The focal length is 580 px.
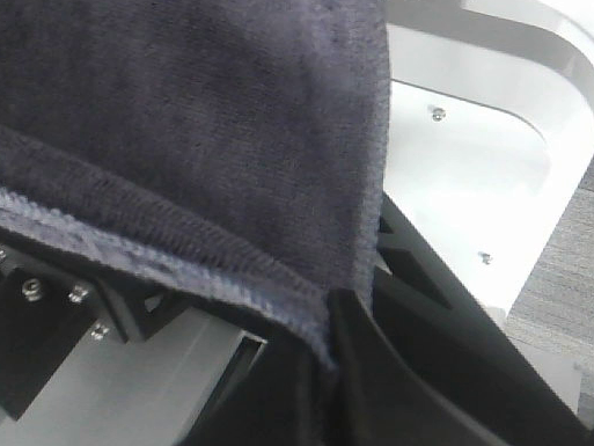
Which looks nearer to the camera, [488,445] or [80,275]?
[488,445]

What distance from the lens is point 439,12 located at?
0.376 meters

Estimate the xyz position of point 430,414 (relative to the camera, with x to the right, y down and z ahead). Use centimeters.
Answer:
(1.7, 2.5, 7.7)

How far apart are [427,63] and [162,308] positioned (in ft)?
0.727

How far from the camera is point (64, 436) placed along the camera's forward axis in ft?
0.971

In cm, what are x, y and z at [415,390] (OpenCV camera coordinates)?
(1.7, 2.3, 8.2)

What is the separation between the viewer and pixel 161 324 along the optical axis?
30.6cm

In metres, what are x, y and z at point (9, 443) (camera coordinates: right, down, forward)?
(-0.130, 0.099, 0.279)

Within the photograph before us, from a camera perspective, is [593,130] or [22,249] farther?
[593,130]

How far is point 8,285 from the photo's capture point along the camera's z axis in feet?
0.910

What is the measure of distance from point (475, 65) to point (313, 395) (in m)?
0.321

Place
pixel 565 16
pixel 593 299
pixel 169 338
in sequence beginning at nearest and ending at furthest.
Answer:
pixel 565 16 → pixel 169 338 → pixel 593 299

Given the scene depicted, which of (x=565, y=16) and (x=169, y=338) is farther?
(x=169, y=338)

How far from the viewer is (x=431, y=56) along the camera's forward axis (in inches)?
14.42

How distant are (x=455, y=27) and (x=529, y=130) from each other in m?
0.083

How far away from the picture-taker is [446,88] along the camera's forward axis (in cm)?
36.9

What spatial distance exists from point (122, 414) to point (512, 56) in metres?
0.309

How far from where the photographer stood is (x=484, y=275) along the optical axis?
1.739 feet

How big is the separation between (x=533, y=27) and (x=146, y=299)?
29.5cm

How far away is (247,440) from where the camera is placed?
0.071 meters

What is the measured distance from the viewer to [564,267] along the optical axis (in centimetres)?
138.4

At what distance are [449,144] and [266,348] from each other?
0.338m

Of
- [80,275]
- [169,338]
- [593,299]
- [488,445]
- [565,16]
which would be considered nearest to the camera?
[488,445]
